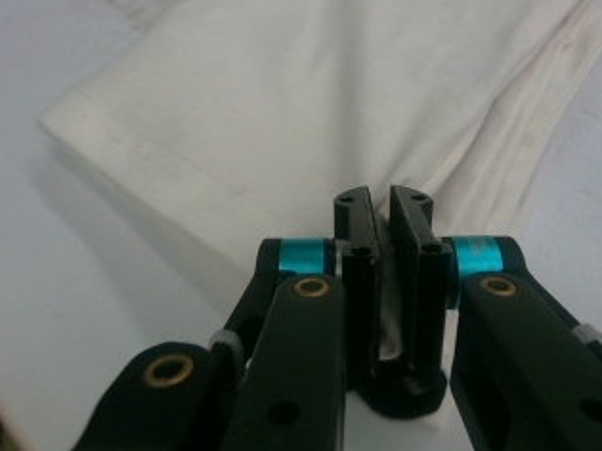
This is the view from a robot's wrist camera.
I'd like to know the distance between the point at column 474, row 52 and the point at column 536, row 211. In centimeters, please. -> Around 6.7 cm.
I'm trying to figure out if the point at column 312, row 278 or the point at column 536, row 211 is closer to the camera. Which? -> The closer one is the point at column 312, row 278.
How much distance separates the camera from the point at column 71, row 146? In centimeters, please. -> Depth: 15.1 cm.
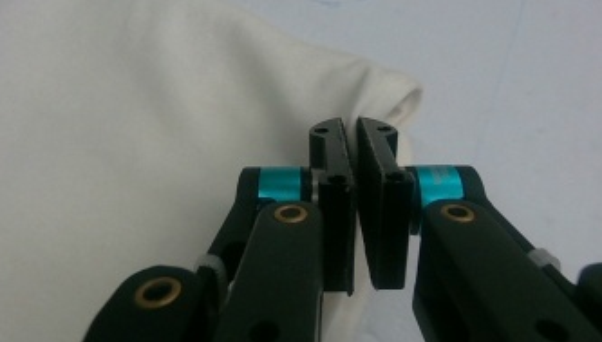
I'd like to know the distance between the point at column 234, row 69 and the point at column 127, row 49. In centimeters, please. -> Around 4.4 cm.
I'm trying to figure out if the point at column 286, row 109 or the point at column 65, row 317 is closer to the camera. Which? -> The closer one is the point at column 65, row 317.
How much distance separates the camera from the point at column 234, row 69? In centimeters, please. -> Depth: 15.3 cm.
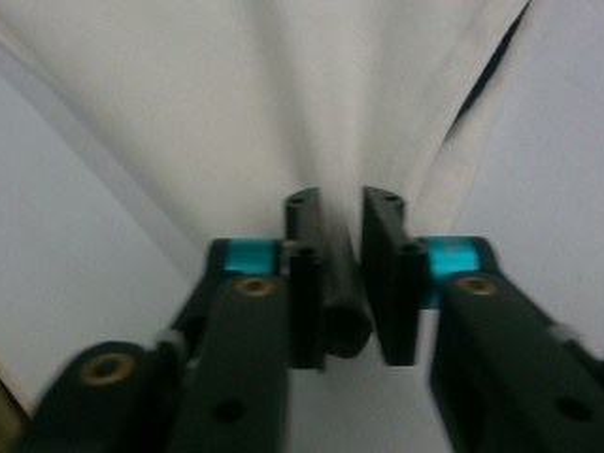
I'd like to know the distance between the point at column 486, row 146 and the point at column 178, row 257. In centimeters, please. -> Around 10.0 cm.
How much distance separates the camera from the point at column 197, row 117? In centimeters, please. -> Depth: 13.0 cm.
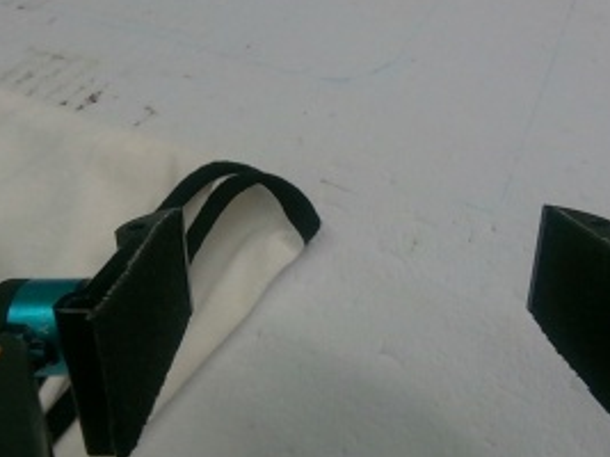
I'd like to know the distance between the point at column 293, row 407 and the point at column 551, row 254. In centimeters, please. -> Around 7.9 cm.
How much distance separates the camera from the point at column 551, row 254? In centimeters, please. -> Depth: 9.4 cm.
